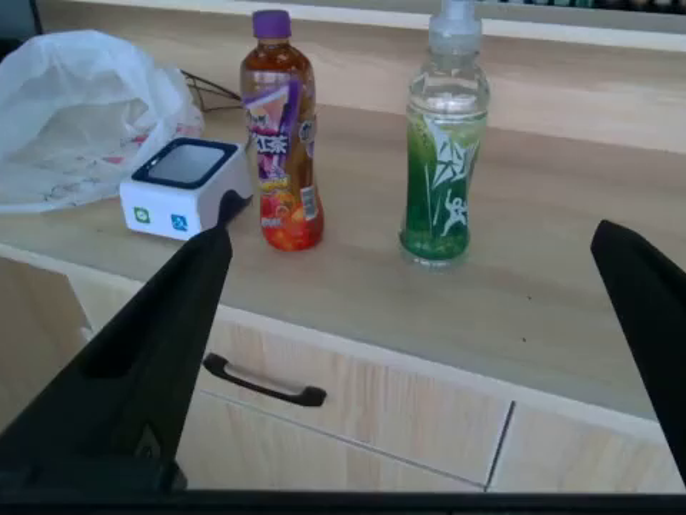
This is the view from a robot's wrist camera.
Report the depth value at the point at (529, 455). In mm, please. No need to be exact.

383 millimeters

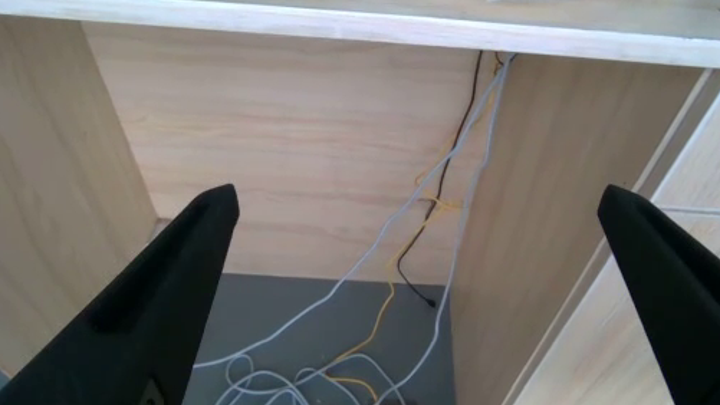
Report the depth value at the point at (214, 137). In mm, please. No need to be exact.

1014 millimeters

